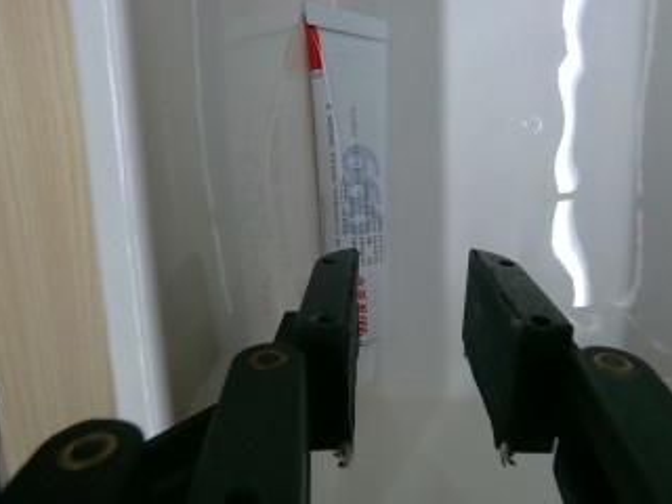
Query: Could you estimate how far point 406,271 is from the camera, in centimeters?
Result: The camera is 18.5 centimeters from point 406,271.
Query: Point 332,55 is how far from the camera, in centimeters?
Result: It's roughly 16.4 centimeters from the lens.
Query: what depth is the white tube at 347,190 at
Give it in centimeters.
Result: Its depth is about 16.6 centimeters.
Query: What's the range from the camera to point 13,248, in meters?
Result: The depth is 0.205 meters.
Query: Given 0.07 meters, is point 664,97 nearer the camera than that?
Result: Nope.
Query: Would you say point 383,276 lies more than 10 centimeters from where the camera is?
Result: Yep.
